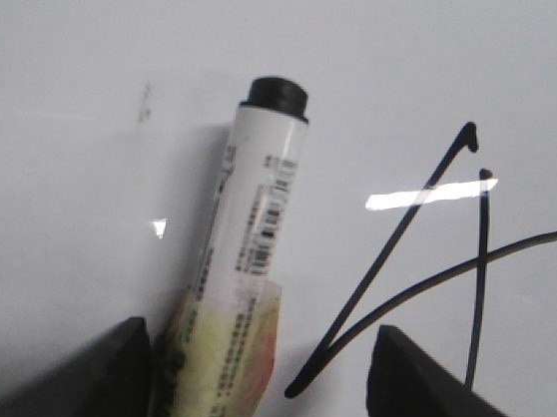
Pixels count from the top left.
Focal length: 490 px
jaw alignment to the marker at (263, 213) - right 0.0 inches, then up 1.5 inches
